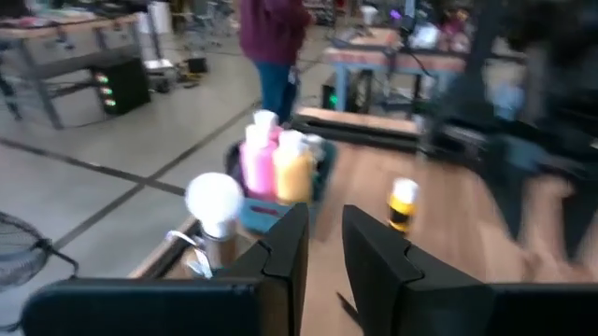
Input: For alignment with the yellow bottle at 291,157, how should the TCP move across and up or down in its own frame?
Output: 2.3 centimeters left, 6.4 centimeters down
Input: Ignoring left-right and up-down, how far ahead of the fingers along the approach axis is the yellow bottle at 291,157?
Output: 28.4 centimeters
